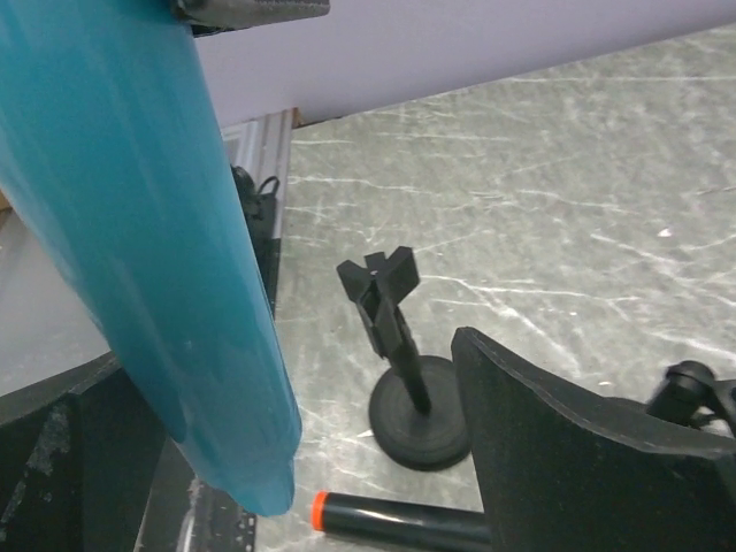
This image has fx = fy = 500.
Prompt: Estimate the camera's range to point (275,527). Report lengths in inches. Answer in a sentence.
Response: The camera sees point (275,527) at a depth of 17.8 inches.

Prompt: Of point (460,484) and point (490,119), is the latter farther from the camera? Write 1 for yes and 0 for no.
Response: 1

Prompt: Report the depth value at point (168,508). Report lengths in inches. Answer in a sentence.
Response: The range from the camera to point (168,508) is 18.8 inches.

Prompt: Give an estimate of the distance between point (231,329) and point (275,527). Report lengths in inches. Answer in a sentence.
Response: The direct distance between point (231,329) and point (275,527) works out to 16.8 inches.

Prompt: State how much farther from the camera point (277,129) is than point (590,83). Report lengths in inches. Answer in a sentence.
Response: Behind point (590,83), at a greater camera distance, sits point (277,129), by 4.2 inches.

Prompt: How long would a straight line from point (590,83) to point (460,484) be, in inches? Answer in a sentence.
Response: In the real scene, point (590,83) and point (460,484) are separated by 22.0 inches, point to point.

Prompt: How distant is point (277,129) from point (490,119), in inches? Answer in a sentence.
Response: Between point (490,119) and point (277,129), the distance is 13.1 inches.

